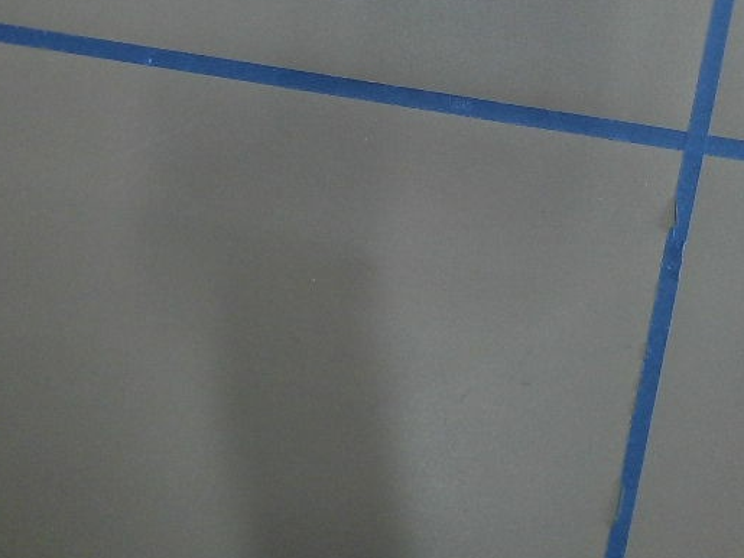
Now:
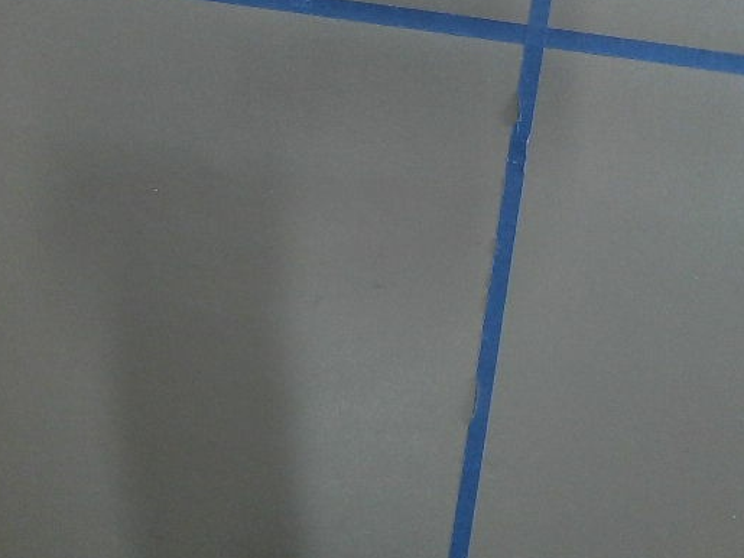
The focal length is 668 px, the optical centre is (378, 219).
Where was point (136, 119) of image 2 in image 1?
[299, 212]
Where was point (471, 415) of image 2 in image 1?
[613, 518]
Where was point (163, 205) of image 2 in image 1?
[320, 295]
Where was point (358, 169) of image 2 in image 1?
[510, 268]
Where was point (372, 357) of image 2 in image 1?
[515, 454]
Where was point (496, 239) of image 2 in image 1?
[646, 343]
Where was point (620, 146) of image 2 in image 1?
out of view
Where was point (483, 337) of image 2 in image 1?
[629, 441]
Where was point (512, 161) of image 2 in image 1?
[666, 266]
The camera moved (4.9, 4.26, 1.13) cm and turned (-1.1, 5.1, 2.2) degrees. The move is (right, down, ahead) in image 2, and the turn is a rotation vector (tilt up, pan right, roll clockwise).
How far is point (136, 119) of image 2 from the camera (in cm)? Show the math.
Same point in image 1: (299, 212)
Lens distortion: small
With the camera's turn undone = (299, 212) rotated by (1.1, -5.1, -2.2) degrees = (237, 203)
Disparity in x = 237 - 136 = 101 px
Pixels from centre = 237 - 378 = -141 px
Depth = (focal length * move right - pixels from centre * move ahead) / disparity = (668 * 4.9 - (-141) * 1.13) / 101 = (3273.2 - (-159.33)) / 101 = 3432.53 / 101 = 34.0 cm
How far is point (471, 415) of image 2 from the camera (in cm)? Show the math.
Same point in image 1: (613, 518)
Lens distortion: small
With the camera's turn undone = (613, 518) rotated by (1.1, -5.1, -2.2) degrees = (557, 487)
Disparity in x = 557 - 471 = 86 px
Pixels from centre = 557 - 378 = 179 px
Depth = (focal length * move right - pixels from centre * move ahead) / disparity = (668 * 4.9 - 179 * 1.13) / 86 = (3273.2 - 202.27) / 86 = 3070.93 / 86 = 35.7 cm
